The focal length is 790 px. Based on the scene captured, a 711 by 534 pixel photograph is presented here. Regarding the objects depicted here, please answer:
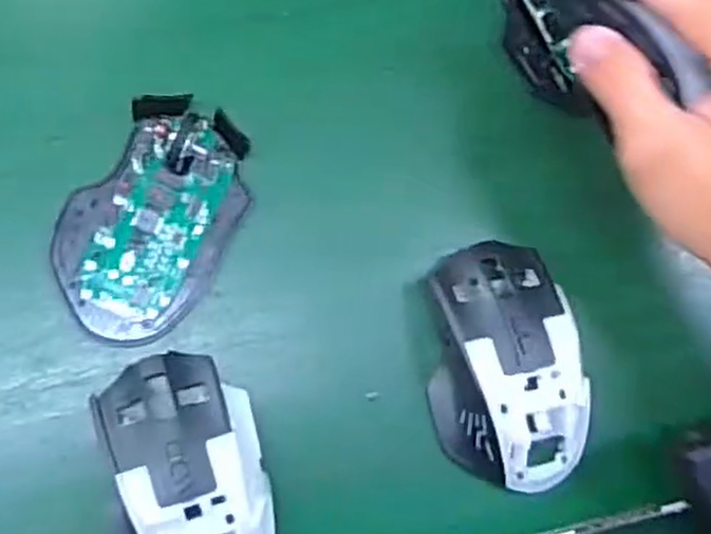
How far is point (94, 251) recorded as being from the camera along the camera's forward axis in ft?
1.143

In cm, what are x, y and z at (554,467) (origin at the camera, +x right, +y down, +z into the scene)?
(9.2, 9.6, 37.9)

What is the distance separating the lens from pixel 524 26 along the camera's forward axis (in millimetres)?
418

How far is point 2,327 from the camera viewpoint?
0.343 m

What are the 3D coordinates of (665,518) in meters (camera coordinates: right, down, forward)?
(0.150, 0.125, 0.397)

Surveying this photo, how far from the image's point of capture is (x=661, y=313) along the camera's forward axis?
442 mm

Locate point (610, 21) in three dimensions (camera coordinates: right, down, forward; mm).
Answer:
(102, -99, 337)

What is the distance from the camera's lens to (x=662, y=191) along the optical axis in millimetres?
329

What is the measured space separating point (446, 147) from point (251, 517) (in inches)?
8.61

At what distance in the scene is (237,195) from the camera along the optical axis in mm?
372

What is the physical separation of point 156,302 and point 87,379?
47 millimetres

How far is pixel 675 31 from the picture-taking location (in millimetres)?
324

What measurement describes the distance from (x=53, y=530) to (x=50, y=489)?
0.060ft

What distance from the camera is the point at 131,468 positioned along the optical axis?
0.317 meters

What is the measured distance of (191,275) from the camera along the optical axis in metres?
0.361

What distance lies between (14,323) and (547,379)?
24.2 centimetres

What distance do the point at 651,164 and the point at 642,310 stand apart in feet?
0.441
